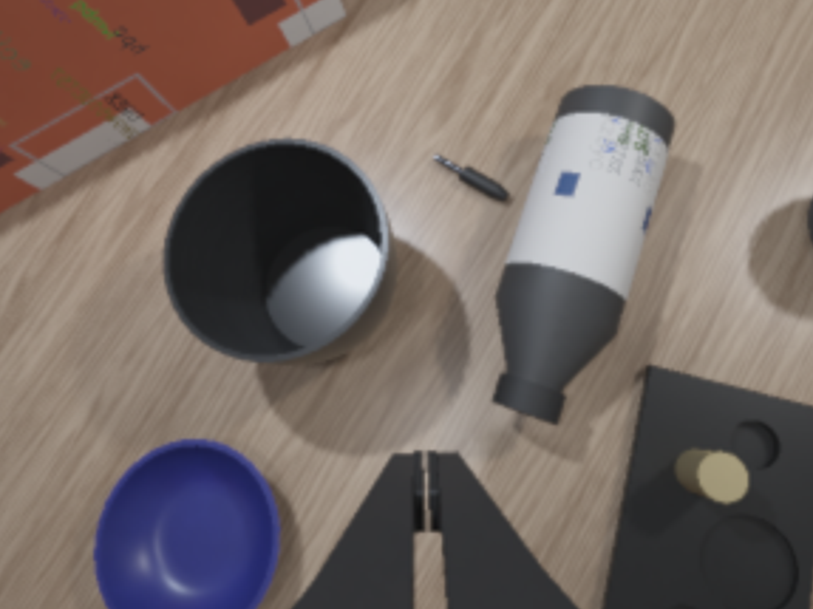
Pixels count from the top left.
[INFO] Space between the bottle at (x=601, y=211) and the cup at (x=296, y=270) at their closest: 1.8 inches
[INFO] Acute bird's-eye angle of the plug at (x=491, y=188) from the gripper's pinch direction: 36 deg
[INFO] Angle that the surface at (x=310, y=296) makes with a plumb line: 90 deg
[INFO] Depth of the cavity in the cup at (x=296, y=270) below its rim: 3.1 inches
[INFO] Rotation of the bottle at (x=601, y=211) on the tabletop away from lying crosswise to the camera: 70 deg
